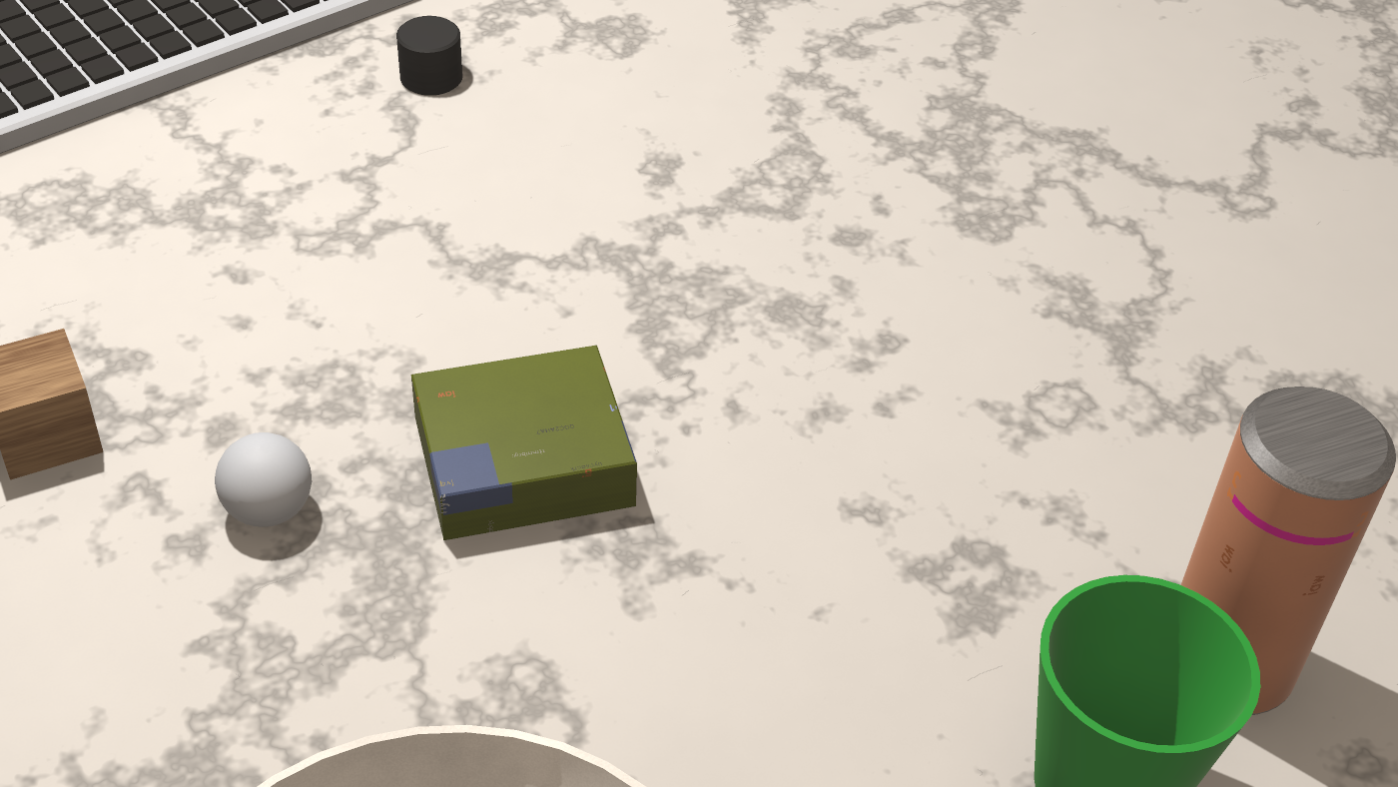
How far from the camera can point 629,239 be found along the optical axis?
89.9 cm

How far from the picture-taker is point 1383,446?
2.080ft

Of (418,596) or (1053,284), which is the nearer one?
(418,596)

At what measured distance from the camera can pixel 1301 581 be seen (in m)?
0.653

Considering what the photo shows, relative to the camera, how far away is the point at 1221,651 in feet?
2.144

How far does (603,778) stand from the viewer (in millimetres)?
617

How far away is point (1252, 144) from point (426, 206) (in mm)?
432

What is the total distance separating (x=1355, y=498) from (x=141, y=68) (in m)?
0.641

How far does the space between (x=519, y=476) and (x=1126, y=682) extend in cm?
25.1

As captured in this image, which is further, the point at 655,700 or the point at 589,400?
the point at 589,400

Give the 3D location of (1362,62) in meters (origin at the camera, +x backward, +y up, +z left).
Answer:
(-1.032, 0.185, -0.370)

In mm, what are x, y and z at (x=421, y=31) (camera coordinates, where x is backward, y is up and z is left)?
(-963, 188, 144)

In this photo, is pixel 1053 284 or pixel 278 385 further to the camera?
pixel 1053 284

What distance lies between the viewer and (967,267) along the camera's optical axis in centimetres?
89.5

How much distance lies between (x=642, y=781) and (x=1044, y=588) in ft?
0.618

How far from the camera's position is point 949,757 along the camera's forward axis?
27.43 inches

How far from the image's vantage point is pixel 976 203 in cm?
93.0
